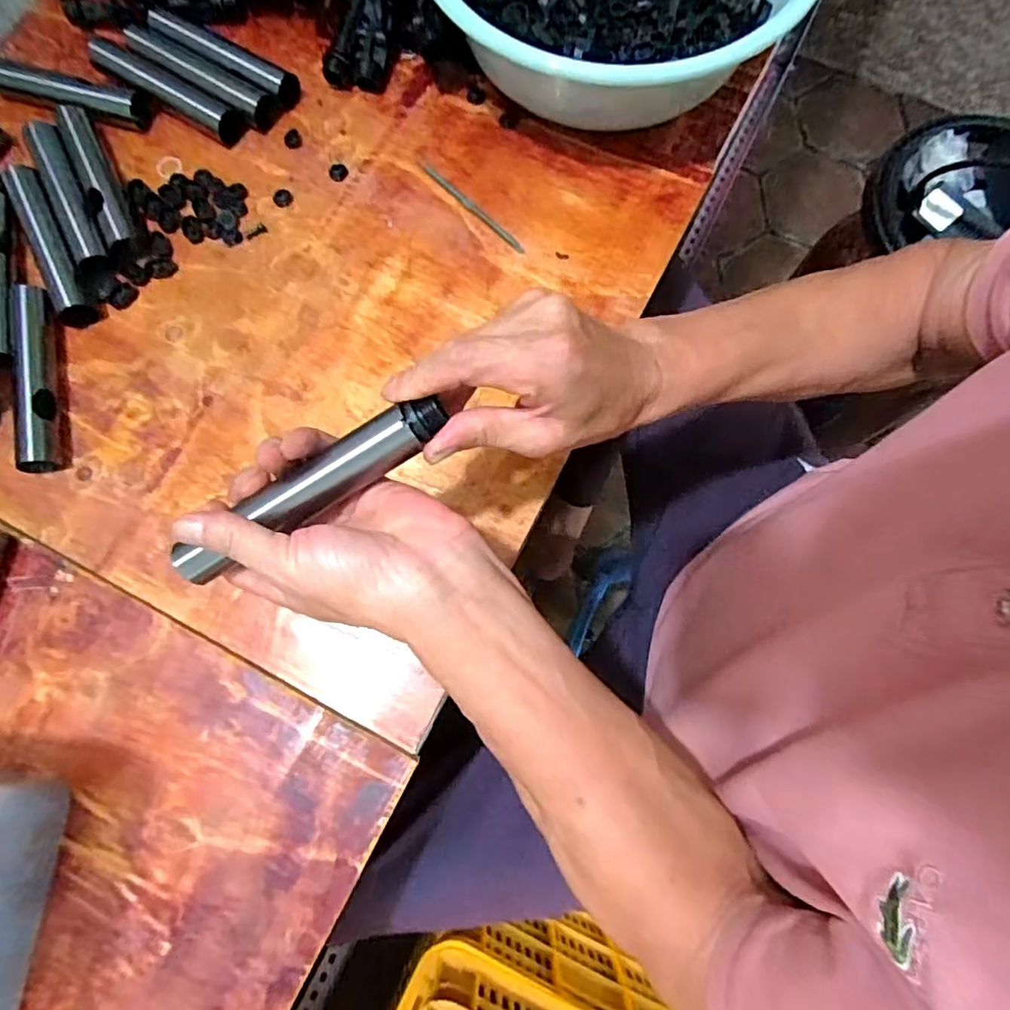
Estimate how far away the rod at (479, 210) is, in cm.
47.1
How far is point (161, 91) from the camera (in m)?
0.479
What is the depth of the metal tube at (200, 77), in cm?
49.1
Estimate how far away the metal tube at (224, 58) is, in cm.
49.9
